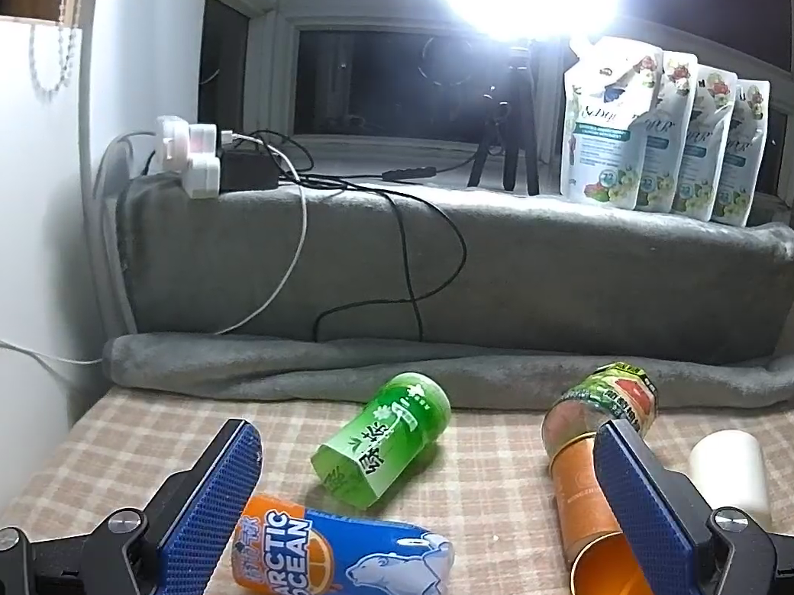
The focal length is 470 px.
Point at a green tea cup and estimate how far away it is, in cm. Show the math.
Location: (384, 449)
Edges: (357, 412), (409, 465)
Size in pixels = sqrt((409 - 357)^2 + (465 - 412)^2) = 74 px
Actual size: about 5.7 cm
Distance from the camera = focal length * actual size / size in pixels = 470 * 5.7 / 74 = 36.2 cm
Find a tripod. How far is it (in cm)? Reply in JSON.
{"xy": [514, 125], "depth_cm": 50.0}
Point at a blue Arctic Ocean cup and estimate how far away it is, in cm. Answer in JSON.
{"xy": [346, 567], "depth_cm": 22.2}
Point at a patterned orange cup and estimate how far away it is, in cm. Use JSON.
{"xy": [579, 491], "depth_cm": 29.7}
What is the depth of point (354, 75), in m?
1.126
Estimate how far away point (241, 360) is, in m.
0.438
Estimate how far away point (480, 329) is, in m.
0.486
